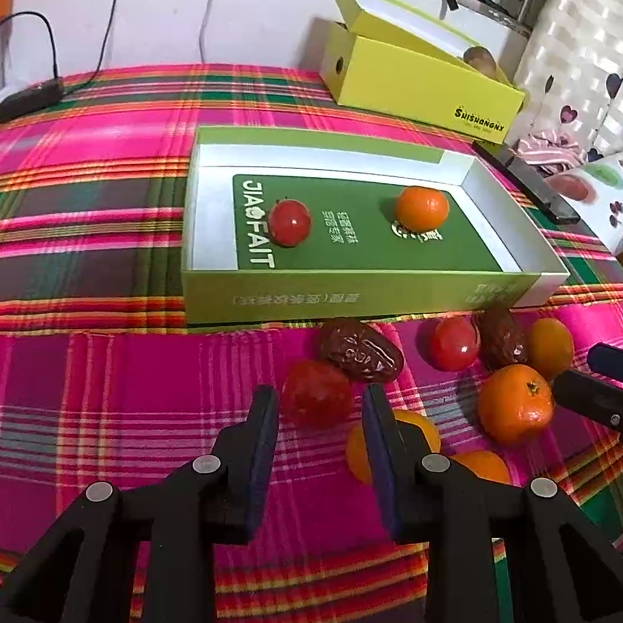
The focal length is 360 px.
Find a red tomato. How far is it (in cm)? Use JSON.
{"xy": [317, 390], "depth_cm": 13.7}
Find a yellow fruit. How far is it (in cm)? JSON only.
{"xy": [548, 338], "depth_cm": 17.7}
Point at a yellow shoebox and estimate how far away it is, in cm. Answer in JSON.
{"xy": [395, 60], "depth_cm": 36.2}
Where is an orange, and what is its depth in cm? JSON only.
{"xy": [516, 401], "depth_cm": 14.4}
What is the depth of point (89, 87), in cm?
35.1
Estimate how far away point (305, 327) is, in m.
0.180
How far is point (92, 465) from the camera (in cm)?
11.4
